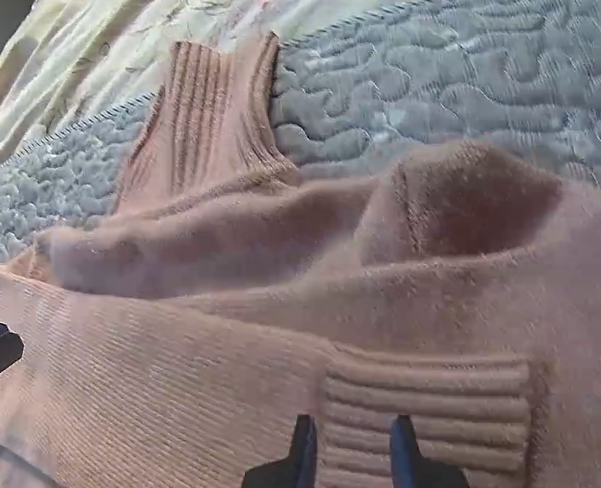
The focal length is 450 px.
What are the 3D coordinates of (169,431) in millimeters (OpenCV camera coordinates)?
(-69, 92, 206)

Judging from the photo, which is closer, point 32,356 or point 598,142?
point 598,142

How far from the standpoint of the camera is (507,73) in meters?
0.189

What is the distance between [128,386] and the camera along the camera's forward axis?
236 mm

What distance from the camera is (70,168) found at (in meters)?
0.385

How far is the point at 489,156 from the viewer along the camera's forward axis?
0.504 ft

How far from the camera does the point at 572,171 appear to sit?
0.510 feet

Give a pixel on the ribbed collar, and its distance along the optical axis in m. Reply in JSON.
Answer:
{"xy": [212, 108], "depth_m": 0.285}

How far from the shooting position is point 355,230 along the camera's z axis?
0.196m

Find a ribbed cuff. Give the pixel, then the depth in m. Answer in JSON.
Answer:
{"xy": [423, 405], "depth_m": 0.131}

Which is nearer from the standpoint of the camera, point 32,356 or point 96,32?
point 32,356

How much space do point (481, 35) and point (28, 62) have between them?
69.3 centimetres

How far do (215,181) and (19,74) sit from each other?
641 mm

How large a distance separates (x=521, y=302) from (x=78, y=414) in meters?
0.264

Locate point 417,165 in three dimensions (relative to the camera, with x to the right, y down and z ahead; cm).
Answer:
(4.3, -3.0, 16.2)

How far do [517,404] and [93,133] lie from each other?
408 mm

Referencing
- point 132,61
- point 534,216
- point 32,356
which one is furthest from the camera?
point 132,61

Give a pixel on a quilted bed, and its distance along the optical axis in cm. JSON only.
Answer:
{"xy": [568, 64], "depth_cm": 17.2}

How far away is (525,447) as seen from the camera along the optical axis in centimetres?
10.9

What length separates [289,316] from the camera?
0.605ft
